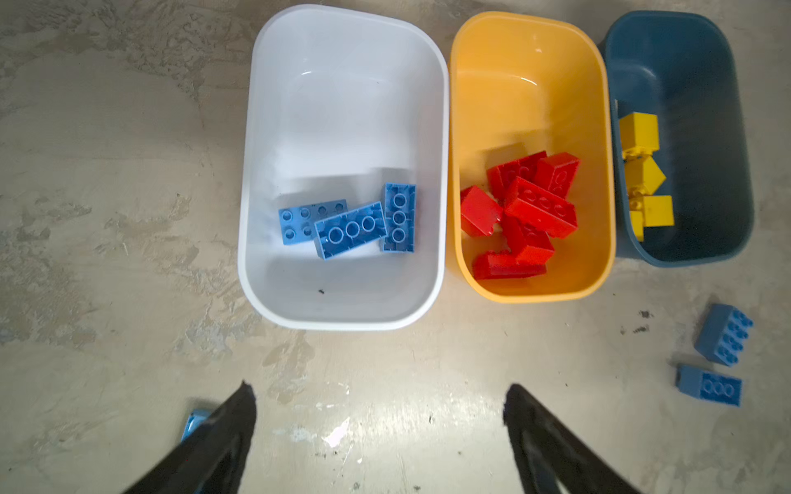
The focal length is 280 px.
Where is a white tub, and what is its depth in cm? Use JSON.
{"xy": [347, 108], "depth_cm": 29.0}
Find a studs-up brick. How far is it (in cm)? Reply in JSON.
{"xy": [534, 206], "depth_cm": 25.3}
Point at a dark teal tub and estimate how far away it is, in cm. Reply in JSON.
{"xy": [668, 59], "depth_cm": 33.2}
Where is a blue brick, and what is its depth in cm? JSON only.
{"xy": [352, 229], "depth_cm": 24.7}
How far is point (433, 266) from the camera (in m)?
0.24
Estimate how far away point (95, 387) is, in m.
0.24
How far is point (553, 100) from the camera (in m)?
0.32
